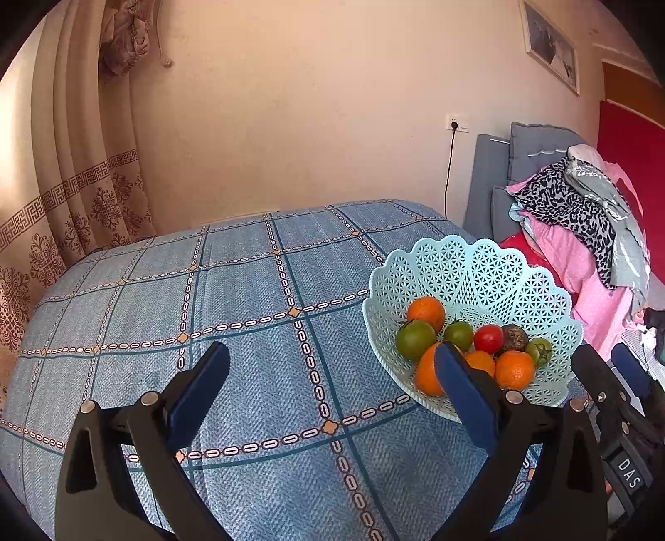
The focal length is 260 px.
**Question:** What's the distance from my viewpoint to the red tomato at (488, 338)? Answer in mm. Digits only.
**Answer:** 188

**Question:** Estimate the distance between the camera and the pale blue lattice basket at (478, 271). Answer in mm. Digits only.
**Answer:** 271

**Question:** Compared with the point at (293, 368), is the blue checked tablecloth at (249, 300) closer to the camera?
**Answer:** no

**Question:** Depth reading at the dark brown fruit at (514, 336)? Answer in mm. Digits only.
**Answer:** 190

